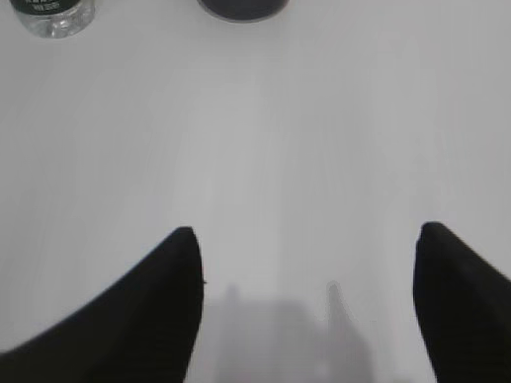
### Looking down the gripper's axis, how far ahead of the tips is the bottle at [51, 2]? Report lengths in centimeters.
29.9 cm

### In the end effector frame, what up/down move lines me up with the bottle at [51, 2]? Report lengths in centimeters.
Up: 2.9 cm

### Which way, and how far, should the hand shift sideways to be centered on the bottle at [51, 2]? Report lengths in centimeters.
Left: 19.4 cm

